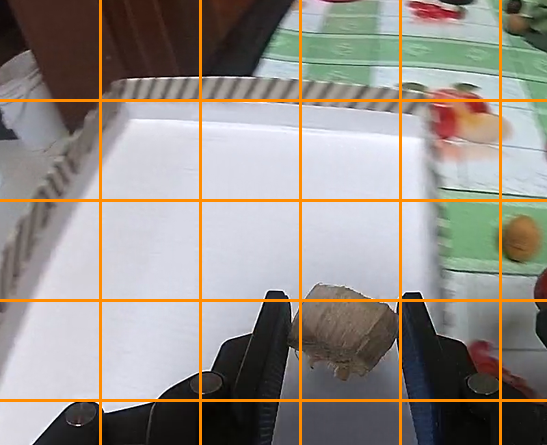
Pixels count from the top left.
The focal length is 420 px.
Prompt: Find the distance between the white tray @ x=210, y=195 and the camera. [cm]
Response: 25.9 cm or so.

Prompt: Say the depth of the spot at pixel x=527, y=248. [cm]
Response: It's 19.6 cm away.

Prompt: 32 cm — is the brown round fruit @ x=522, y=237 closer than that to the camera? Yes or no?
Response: Yes

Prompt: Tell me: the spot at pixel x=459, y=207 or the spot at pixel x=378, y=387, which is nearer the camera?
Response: The spot at pixel x=378, y=387, I think.

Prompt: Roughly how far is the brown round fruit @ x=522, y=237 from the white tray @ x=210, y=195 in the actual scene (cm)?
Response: 18.3 cm or so.

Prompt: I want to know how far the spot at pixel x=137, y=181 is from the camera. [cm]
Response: 27.1 cm.

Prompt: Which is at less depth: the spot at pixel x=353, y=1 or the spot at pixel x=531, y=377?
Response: The spot at pixel x=531, y=377, by the look of it.

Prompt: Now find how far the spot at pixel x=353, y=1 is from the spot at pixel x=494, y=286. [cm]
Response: 38.3 cm or so.

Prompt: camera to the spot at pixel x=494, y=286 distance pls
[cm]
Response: Maybe 20.1 cm.

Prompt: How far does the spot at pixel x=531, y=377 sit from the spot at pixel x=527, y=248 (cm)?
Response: Estimated: 7.0 cm.

